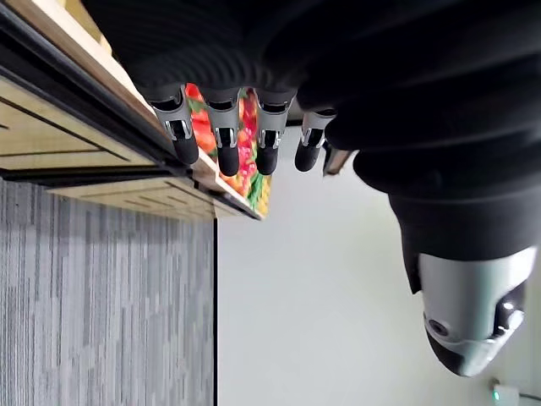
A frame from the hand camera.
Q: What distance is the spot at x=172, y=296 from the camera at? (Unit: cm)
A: The depth is 155.6 cm.
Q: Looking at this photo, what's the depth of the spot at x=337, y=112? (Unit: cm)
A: About 7.1 cm.
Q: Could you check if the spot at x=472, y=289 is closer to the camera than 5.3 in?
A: Yes
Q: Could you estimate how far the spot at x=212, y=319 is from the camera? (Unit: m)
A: Its depth is about 2.229 m.
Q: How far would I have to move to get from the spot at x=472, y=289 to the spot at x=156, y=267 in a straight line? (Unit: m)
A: roughly 1.524 m
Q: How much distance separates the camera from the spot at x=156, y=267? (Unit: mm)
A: Approximately 1402 mm.
